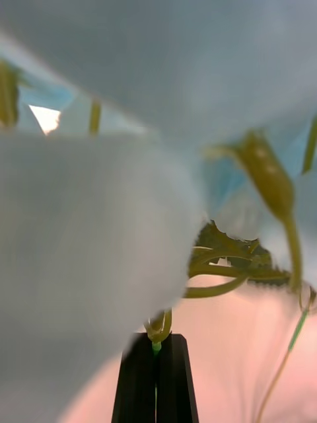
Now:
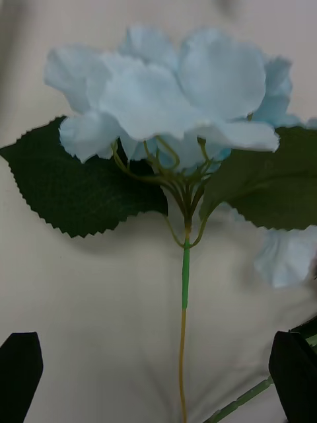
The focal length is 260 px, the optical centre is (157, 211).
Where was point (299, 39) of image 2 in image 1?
out of view
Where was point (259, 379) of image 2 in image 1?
out of view
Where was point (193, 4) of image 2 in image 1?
out of view
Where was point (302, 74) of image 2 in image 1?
out of view
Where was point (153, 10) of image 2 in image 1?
out of view
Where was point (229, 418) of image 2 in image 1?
out of view
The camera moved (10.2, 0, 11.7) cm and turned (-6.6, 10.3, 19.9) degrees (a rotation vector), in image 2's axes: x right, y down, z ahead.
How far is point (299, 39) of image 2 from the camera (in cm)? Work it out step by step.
Same point in image 1: out of view, so can't triangulate
Estimated depth ≈ 21.3 cm
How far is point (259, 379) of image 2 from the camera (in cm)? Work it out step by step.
Same point in image 1: out of view, so can't triangulate
Estimated depth ≈ 22.8 cm
